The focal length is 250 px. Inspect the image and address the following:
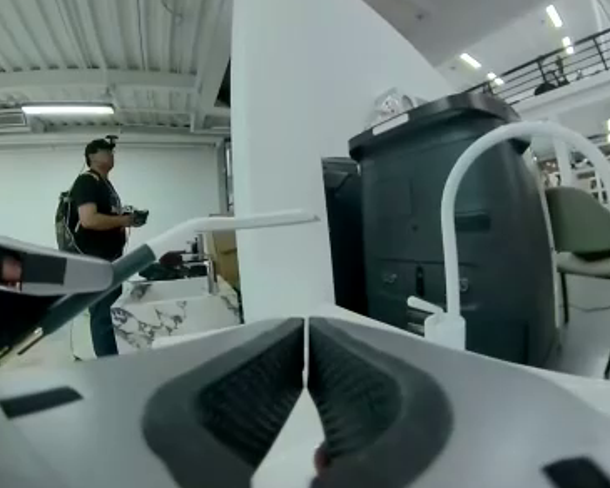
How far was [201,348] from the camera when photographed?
0.084m

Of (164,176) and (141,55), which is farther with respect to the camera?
(164,176)

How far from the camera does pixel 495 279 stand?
1.733 ft

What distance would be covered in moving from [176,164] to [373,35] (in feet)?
10.605

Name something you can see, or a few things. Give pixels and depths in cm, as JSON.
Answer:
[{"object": "squeegee", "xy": [116, 274], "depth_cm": 19.1}]

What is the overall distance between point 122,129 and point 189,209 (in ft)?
5.347

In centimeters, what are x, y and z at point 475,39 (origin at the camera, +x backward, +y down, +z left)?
(-346.4, -402.5, -357.9)

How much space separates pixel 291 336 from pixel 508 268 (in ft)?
2.069

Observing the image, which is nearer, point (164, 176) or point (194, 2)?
point (194, 2)

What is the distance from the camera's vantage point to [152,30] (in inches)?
61.56

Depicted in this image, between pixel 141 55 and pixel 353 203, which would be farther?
pixel 141 55

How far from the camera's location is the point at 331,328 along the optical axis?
0.333 feet

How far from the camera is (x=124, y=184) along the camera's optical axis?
3178mm

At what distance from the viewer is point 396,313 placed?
30.69 inches

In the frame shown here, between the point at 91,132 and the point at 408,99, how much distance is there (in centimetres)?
435.7

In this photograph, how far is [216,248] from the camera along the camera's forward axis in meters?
1.671

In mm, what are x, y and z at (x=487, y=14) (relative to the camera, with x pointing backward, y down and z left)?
(-3014, -4384, -3732)

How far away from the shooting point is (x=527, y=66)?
331.2 cm
